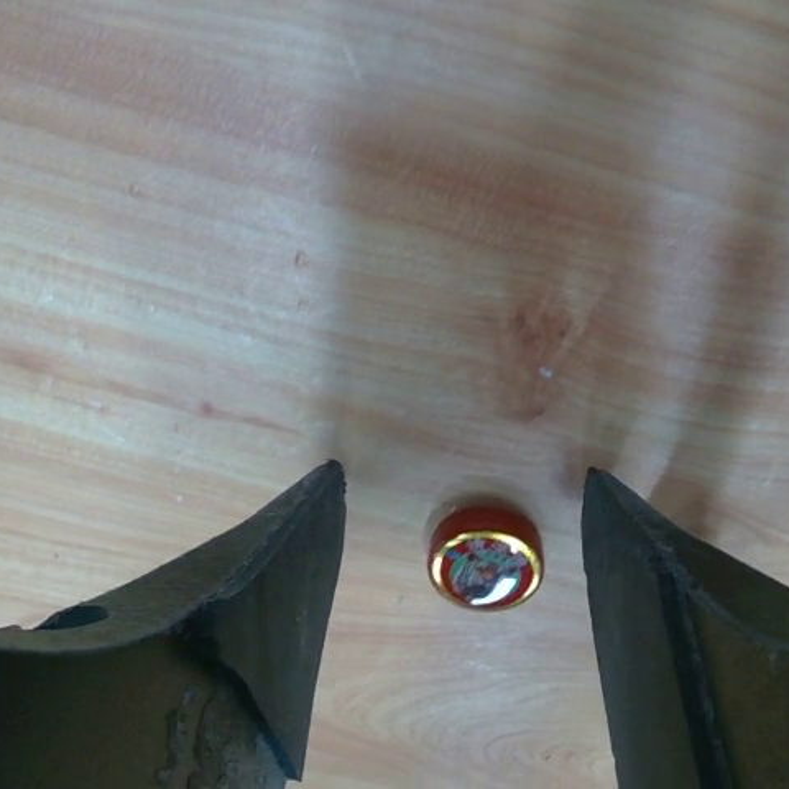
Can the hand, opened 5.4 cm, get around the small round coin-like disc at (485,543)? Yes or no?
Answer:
yes
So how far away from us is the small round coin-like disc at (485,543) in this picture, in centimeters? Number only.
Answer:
15.0
